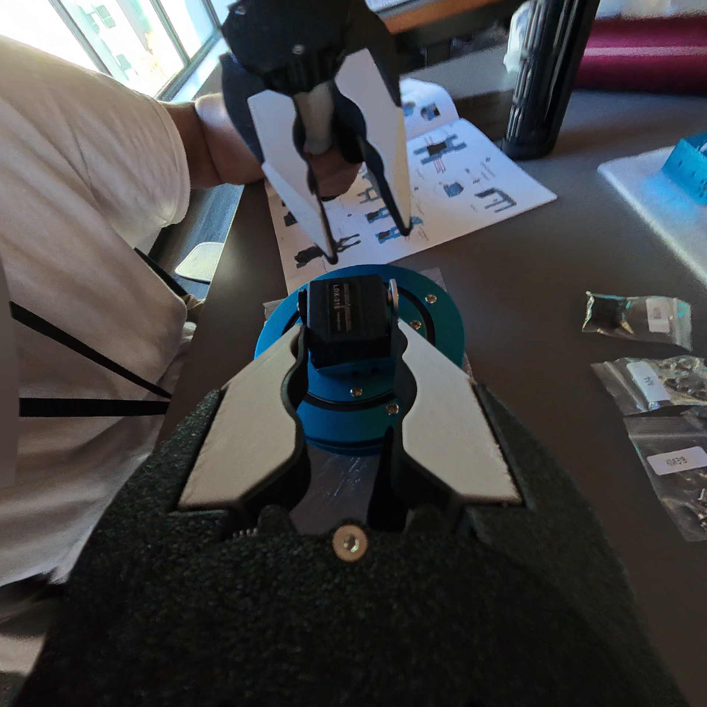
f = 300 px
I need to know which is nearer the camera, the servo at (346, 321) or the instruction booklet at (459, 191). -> The servo
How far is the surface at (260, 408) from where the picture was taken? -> About 3.3 inches
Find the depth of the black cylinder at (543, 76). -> About 10.9 inches
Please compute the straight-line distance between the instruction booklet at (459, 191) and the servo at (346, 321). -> About 11.1 inches
